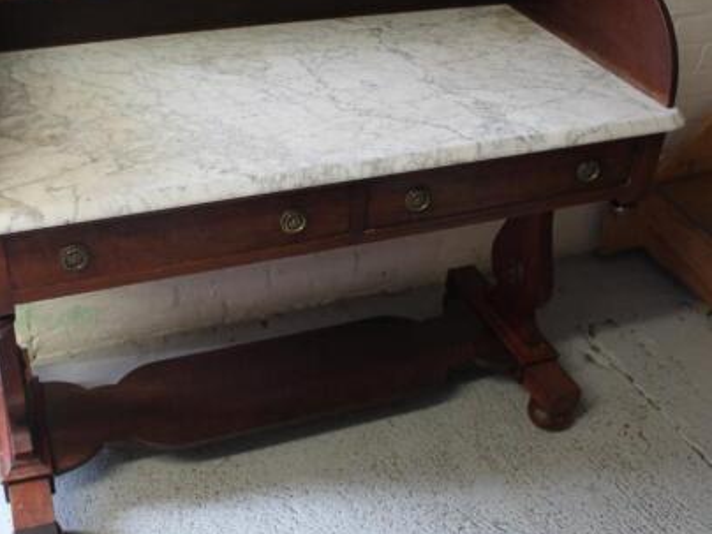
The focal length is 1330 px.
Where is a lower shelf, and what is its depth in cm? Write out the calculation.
Location: (265, 383)
Opposite edges: (50, 429), (494, 337)
Apparent size = √((494 − 50)² + (429 − 337)²) = 453 px
Actual size ≈ 82.1 cm
Distance from the camera = focal length × actual size / apparent size = 1330 × 82.1 / 453 = 241.0 cm
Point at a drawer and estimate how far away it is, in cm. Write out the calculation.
Location: (175, 238)
Opposite edges: (9, 267), (348, 210)
Apparent size = √((348 − 9)² + (267 − 210)²) = 344 px
Actual size ≈ 49.7 cm
Distance from the camera = focal length × actual size / apparent size = 1330 × 49.7 / 344 = 192.2 cm
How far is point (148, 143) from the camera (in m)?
1.93
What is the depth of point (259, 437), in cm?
243.5
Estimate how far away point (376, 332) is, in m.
2.51
